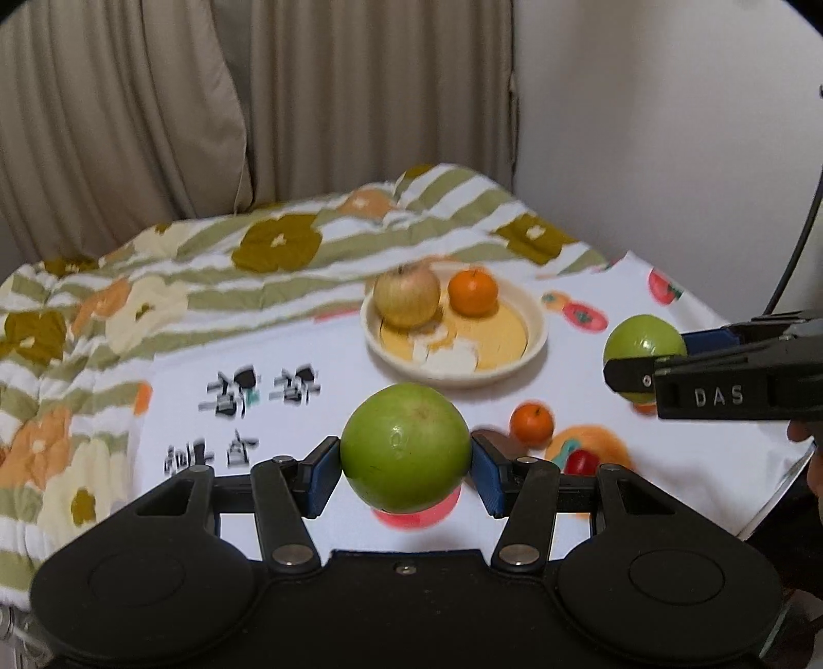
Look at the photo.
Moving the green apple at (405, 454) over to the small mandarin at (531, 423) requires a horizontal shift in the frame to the right.
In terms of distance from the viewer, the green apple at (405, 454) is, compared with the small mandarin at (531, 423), closer.
